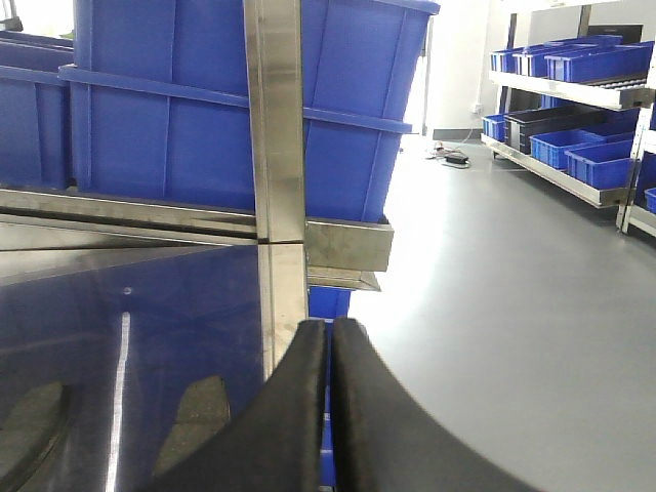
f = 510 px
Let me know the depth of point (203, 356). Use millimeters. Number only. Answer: 412
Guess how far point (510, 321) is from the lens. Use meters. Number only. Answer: 2.099
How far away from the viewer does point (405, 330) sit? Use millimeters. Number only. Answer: 2036
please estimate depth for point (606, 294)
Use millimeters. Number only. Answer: 2294
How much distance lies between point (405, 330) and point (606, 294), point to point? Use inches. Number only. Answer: 38.3
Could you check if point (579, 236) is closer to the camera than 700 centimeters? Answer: Yes
